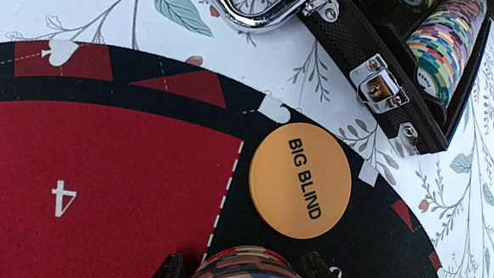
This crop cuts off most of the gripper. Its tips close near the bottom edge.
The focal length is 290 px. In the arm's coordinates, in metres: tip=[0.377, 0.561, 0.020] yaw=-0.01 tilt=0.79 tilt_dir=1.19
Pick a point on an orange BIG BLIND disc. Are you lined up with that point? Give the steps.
Orange BIG BLIND disc: at (300, 179)
Where the gripper would land if lowered straight down: (242, 266)
Offset right in the image ~ 0.028 m
Offset up in the image ~ 0.032 m
Image right, in the arm's axes = (cos(yaw), sin(yaw)) = (cos(-0.01), sin(-0.01)) = (1.000, -0.010)
Image up, in the arm's axes = (-sin(yaw), cos(yaw)) = (0.010, 1.000)
Move = offset right * image right + offset up * image up = 0.028 * (1.000, -0.010) + 0.032 * (0.010, 1.000) = (0.028, 0.032) m
Target = tip + move = (0.377, 0.561) + (0.028, 0.032) = (0.405, 0.593) m
Length of the move = sqrt(0.028**2 + 0.032**2) = 0.043 m
Lined up (within 0.02 m)? 0.043 >= 0.02, so no
